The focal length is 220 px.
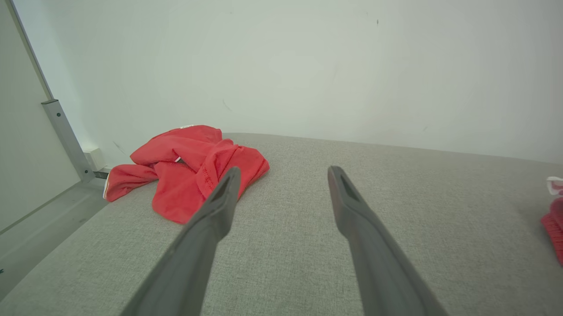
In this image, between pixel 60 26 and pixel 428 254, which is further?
pixel 60 26

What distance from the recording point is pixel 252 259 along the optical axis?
0.719 feet

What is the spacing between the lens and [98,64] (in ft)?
2.18

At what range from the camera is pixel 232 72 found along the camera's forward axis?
604mm

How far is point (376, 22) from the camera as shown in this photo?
492 mm

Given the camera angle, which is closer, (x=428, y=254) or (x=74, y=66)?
(x=428, y=254)

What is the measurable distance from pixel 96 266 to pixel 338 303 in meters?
0.25

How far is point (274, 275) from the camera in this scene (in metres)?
0.20

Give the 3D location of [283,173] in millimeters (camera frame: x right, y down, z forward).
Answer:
(3, 10, 344)

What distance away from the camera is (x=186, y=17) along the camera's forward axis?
560 mm

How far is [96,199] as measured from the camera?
0.85m

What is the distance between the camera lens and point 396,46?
507 millimetres

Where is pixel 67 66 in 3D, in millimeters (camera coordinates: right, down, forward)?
(-729, -342, 689)

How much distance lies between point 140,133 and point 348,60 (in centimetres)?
72.4

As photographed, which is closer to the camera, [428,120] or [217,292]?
[217,292]

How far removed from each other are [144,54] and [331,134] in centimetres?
61.2

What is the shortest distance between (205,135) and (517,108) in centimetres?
76.9

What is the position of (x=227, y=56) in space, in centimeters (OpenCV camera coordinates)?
(-15.0, -30.6, 58.7)

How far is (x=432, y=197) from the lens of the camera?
28.9 centimetres

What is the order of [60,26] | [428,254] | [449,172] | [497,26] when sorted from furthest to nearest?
1. [60,26]
2. [497,26]
3. [449,172]
4. [428,254]

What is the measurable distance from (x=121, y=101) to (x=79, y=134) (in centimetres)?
28.7

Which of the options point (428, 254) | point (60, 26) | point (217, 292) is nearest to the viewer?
point (217, 292)

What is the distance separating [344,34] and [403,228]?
0.48 metres
